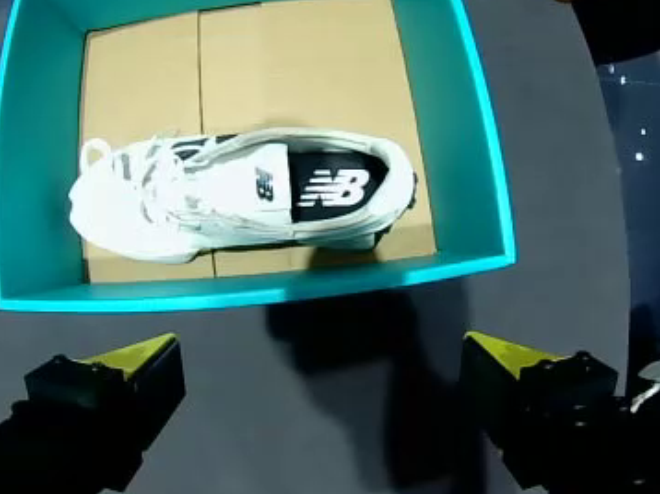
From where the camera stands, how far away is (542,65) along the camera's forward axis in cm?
38.6

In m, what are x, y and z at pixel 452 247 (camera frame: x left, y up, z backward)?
(-0.105, -0.002, -0.326)

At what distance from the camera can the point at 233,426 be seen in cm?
36.0

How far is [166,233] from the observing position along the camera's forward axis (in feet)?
0.903

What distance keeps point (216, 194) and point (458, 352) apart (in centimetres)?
27.9

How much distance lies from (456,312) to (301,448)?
0.209m

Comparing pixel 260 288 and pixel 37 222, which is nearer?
pixel 260 288

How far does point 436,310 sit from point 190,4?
402 mm

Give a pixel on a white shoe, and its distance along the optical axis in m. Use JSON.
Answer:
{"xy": [249, 192], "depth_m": 0.253}

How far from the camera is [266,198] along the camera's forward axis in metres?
0.252

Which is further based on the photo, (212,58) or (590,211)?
(590,211)

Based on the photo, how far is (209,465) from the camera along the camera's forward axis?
358 millimetres

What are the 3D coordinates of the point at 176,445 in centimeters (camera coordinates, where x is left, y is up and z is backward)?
(16.0, -21.5, -35.5)

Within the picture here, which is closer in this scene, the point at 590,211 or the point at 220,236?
the point at 220,236

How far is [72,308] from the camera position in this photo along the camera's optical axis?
0.215 metres

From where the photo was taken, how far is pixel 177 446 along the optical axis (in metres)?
0.355

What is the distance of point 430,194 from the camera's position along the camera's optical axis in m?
0.364
